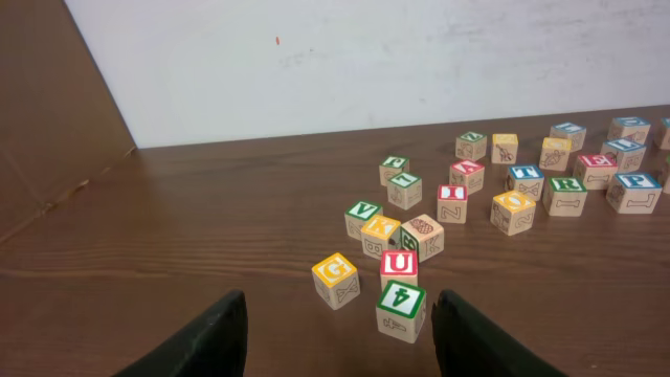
How far in front of the end effector tip, along its axis, is the K-sided block located at [633, 192]?
A. 74.8 centimeters
B. 49.9 centimeters
C. 22.2 centimeters
D. 33.3 centimeters
Answer: C
How far in front of the end effector tip, along its axis, is the yellow-faced cube located at [513, 208]?
A. 21.5 centimeters
B. 44.1 centimeters
C. 90.4 centimeters
Answer: A
what sideways move puts the gripper in line with the K-sided block located at [633, 192]?
A. left 28.8 centimeters
B. right 28.8 centimeters
Answer: B
What lateral offset separates the yellow-faced cube located at [513, 208] from the gripper's fingertips?
A. left 17.0 centimeters
B. right 17.0 centimeters
Answer: B
